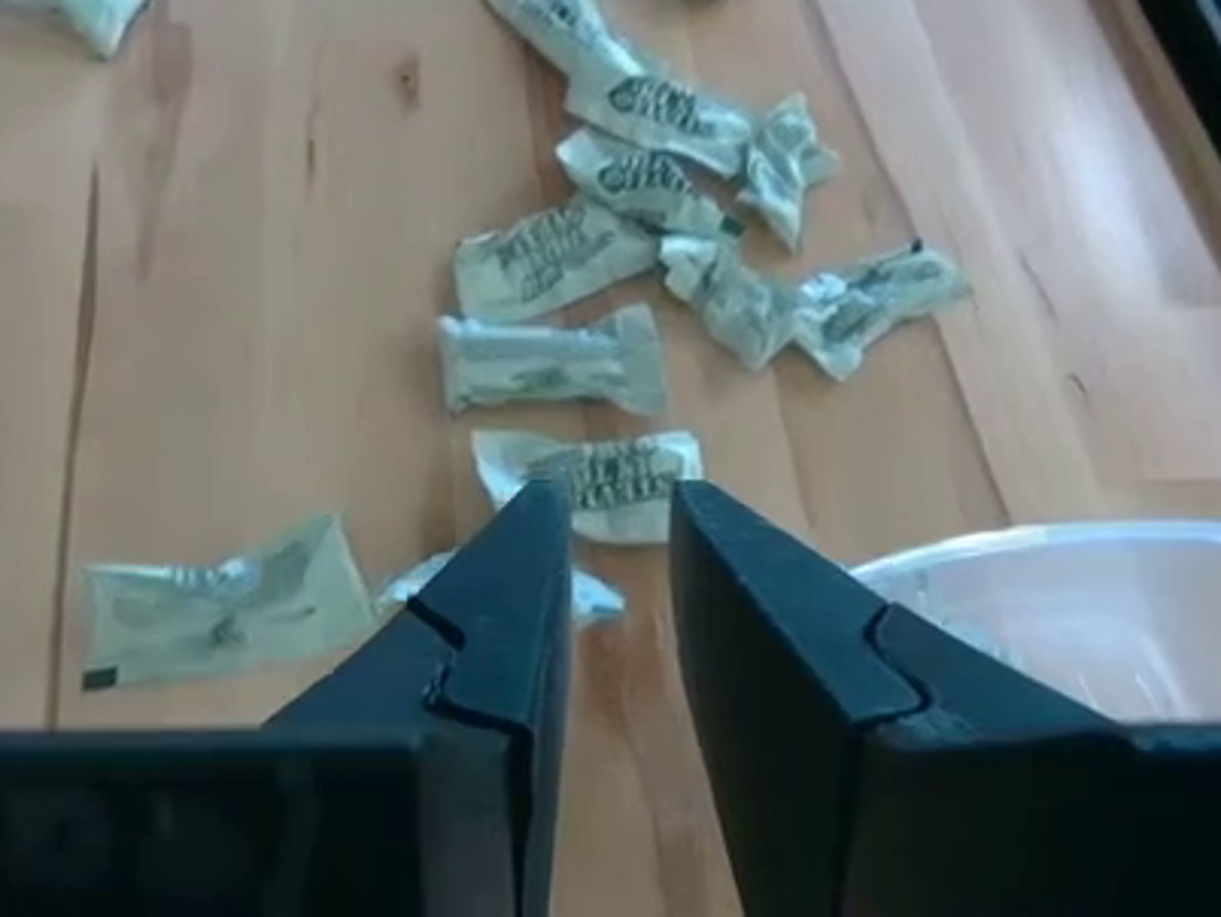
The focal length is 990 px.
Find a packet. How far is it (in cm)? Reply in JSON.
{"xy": [624, 472], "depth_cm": 23.5}
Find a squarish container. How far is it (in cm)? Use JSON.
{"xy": [1176, 617], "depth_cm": 25.1}
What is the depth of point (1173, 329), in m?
0.297
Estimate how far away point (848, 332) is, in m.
0.269
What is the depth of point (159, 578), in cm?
20.5
